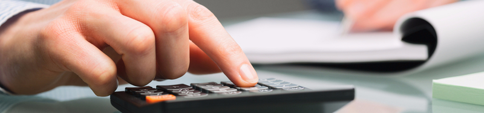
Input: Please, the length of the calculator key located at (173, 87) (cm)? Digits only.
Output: 2.0
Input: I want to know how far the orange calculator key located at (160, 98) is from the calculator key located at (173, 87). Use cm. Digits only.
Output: 4.6
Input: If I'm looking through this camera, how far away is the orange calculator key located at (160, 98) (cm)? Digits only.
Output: 19.7
